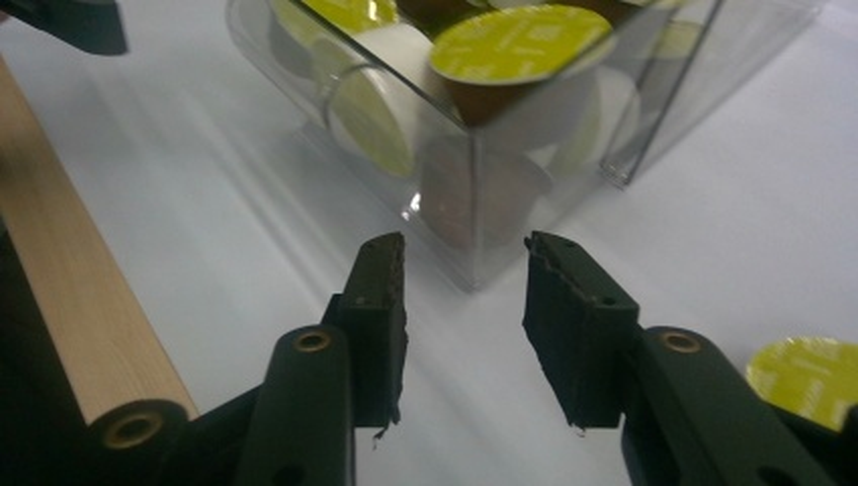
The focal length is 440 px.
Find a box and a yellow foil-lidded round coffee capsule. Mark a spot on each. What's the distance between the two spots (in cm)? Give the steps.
Box: at (466, 104), depth ≈ 12.6 cm
Yellow foil-lidded round coffee capsule: at (510, 45), depth ≈ 12.6 cm
Gap across the image ≈ 2.2 cm
Depth gap = 12.6 - 12.6 = 0.0 cm
Distance = sqrt(gap across the image^2 + depth gap^2) = sqrt(2.2^2 + 0.0^2) = 2.2 cm
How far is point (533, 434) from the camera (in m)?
0.16
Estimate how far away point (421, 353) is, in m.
0.17
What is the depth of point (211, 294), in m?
0.19
